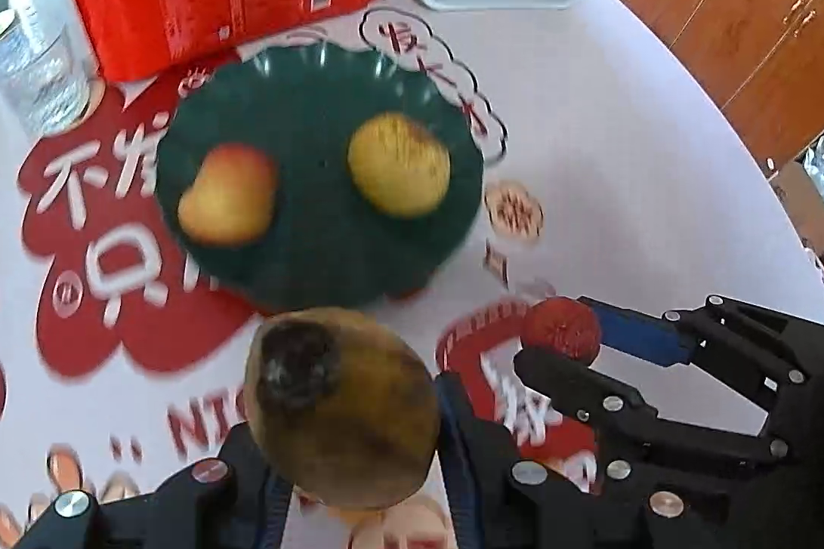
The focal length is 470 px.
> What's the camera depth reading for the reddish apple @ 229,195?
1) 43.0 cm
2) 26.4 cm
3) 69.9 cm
2
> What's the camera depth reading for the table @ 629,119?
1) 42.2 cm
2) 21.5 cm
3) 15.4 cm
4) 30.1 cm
1
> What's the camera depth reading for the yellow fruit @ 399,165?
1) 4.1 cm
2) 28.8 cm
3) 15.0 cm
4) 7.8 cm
2
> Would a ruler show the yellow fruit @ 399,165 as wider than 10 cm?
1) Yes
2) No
2
